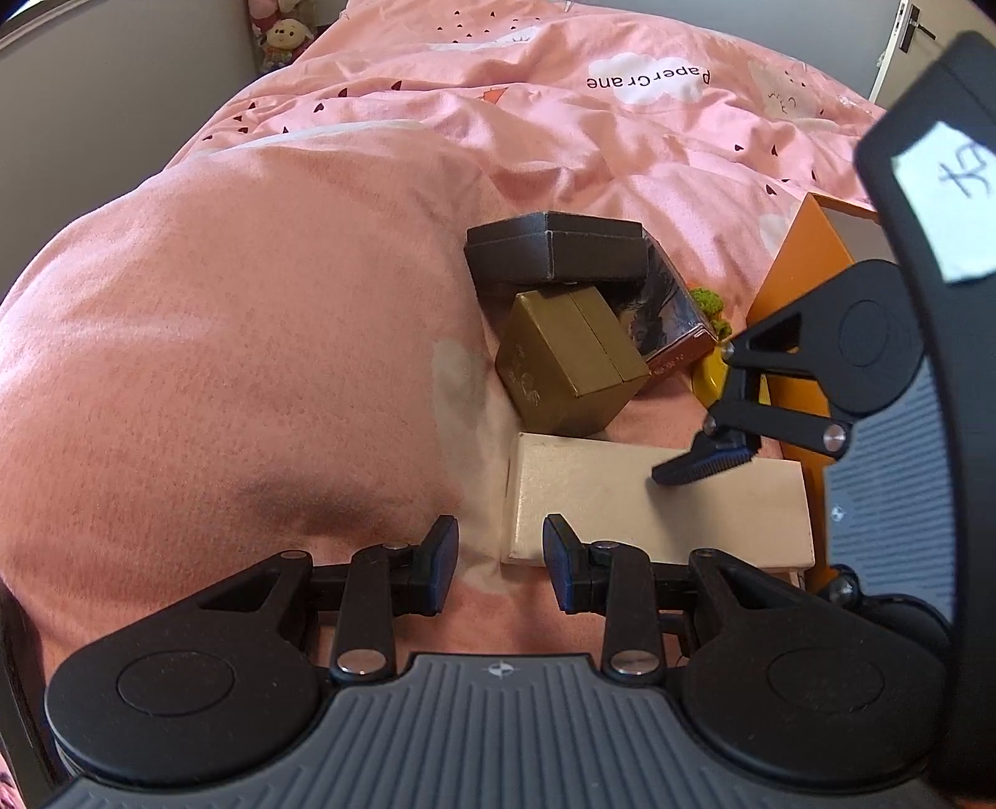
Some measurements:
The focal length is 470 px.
Pick the farther one: the fuzzy pink pillow located at column 236, row 348 or the smooth orange box located at column 803, row 261. Return JSON.
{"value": "smooth orange box"}
i wonder if the glossy gold cube box located at column 569, row 367 is wider than 30 mm
Return JSON.
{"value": true}
What depth would a depth sensor at the camera report for the glossy gold cube box located at column 569, row 367 in millimeters? Return JSON.
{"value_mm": 193}
how far away is the black lid located at column 554, row 252 from the camera in this shot
Give it in millimeters. Return JSON.
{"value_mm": 199}
